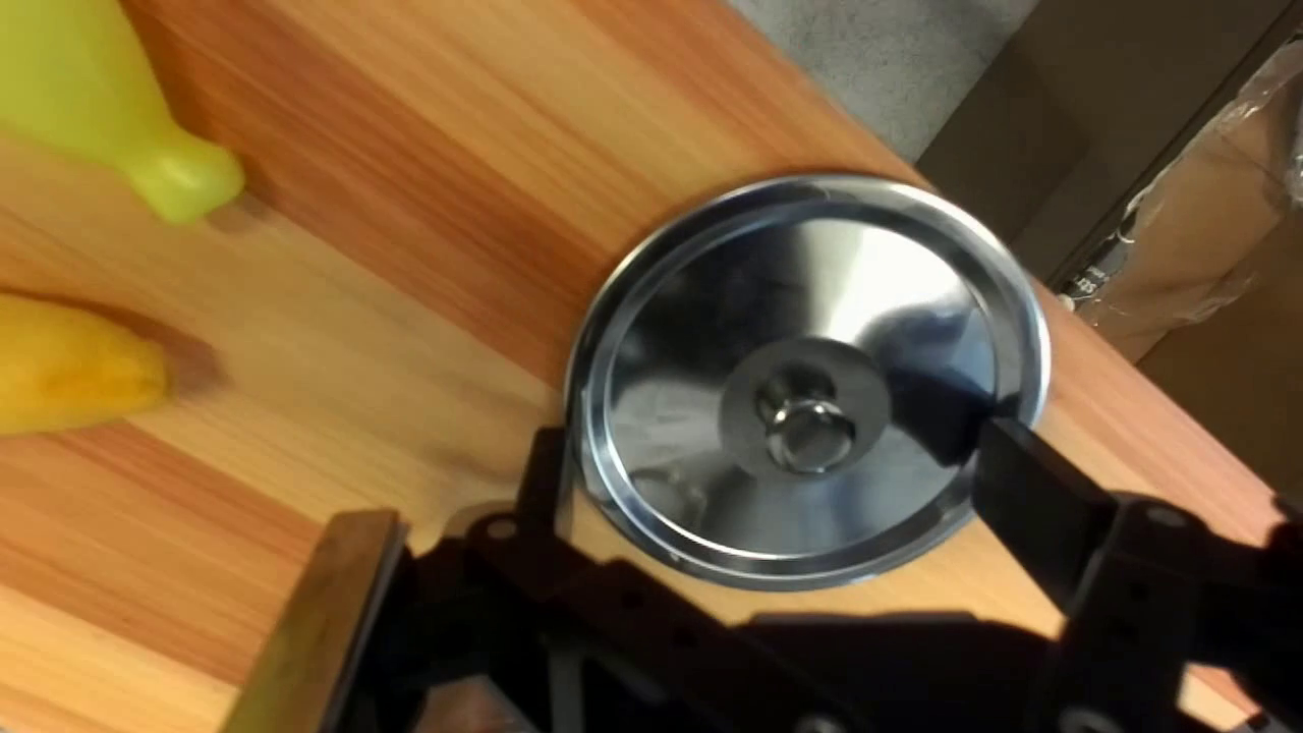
Tell me how wide the lid seen at x=803, y=317 is. Report lengths in cm.

10.2

How far off is the knob seen at x=809, y=436 from the banana seen at x=75, y=91 (cm)?

13.9

In this image, which is closer: the counter seen at x=406, y=233 or the banana seen at x=75, y=91?

banana

